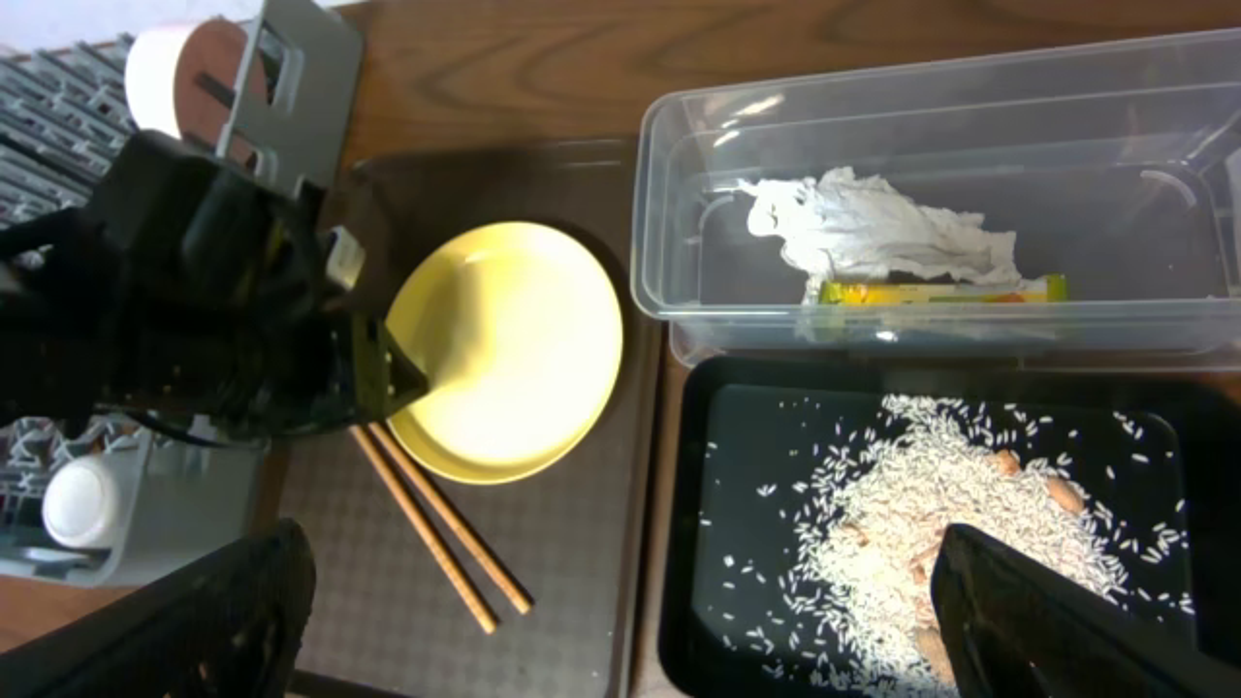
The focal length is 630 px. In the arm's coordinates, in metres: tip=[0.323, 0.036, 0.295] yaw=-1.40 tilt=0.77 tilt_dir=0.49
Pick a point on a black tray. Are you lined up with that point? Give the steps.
Black tray: pixel (733, 417)
Where the gripper would land if lowered vertically: (763, 549)
Gap right in the image ≈ -0.014 m
Gap up in the image ≈ 0.078 m
Image right, in the arm's axes = (cos(yaw), sin(yaw)) = (cos(-1.40), sin(-1.40)) = (0.170, -0.985)
Image up, in the arm's axes = (-sin(yaw), cos(yaw)) = (0.985, 0.170)
Move = gap right × image right + gap up × image up = -0.014 × (0.170, -0.985) + 0.078 × (0.985, 0.170) = (0.074, 0.027) m
Goal = tip + move = (0.323, 0.036) + (0.074, 0.027) = (0.397, 0.063) m
Distance to move = √(0.074² + 0.027²) = 0.079 m
Lined up (within 0.02 m)? 0.079 ≥ 0.02, so no
